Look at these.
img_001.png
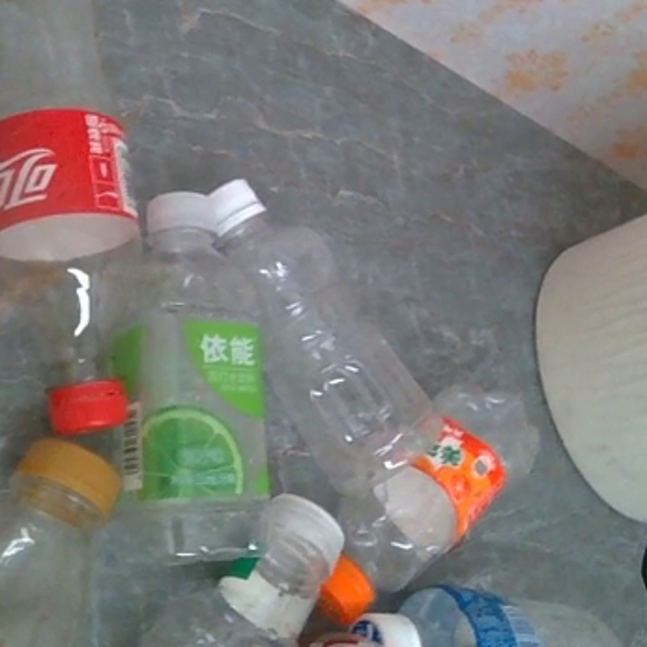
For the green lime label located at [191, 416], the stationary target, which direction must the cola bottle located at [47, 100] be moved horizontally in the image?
right
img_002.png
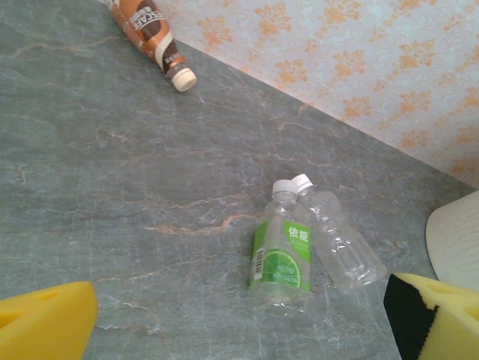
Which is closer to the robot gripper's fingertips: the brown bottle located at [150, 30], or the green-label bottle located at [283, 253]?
green-label bottle
